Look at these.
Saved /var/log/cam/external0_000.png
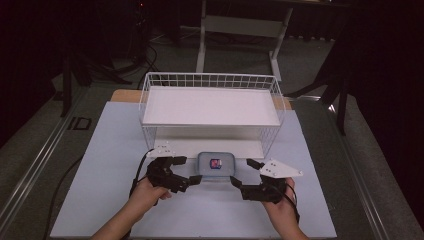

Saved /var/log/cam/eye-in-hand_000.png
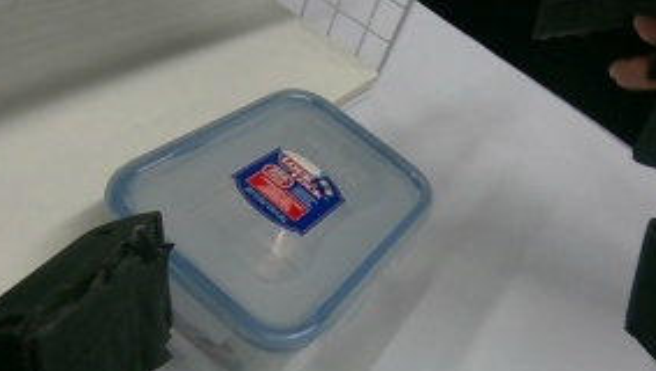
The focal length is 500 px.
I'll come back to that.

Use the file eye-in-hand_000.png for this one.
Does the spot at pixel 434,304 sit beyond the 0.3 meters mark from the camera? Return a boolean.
false

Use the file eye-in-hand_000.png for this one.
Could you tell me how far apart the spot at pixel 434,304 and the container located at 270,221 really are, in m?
around 0.114 meters

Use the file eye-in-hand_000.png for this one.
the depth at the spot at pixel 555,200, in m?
around 0.362 meters

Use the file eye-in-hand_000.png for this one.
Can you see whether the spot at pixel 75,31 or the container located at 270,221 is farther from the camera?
the spot at pixel 75,31

